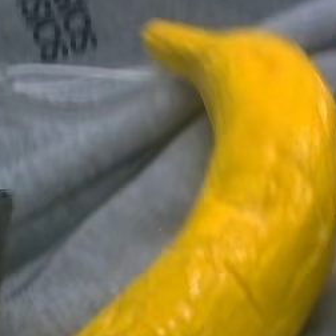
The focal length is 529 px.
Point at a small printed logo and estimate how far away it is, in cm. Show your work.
Location: (48, 7)
Opposite edges: (23, 20), (84, 0)
Apparent size = sqrt((84 - 23)**2 + (20 - 0)**2) = 64 px
Actual size ~ 2.1 cm
Distance = focal length * actual size / apparent size = 529 * 2.1 / 64 = 17.4 cm
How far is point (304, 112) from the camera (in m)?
0.098
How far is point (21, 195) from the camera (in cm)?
12.5
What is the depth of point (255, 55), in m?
0.110
